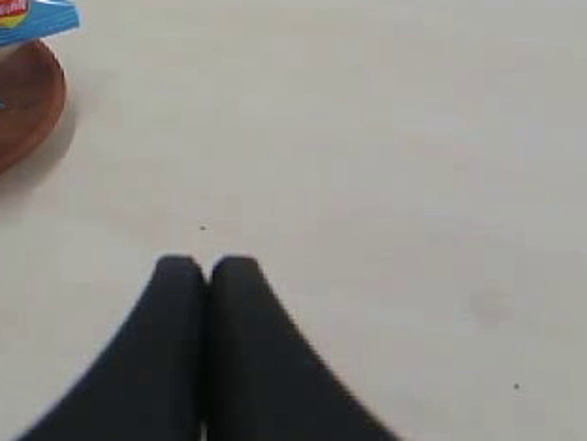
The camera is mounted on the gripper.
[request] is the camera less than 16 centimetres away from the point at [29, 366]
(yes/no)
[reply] No
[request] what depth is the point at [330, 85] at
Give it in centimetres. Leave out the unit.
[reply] 50.1
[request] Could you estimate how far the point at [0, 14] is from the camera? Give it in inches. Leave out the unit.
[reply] 15.6
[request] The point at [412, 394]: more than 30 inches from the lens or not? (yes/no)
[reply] No
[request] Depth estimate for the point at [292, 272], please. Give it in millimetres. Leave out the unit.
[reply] 391
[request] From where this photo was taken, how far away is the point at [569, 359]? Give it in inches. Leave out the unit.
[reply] 15.3
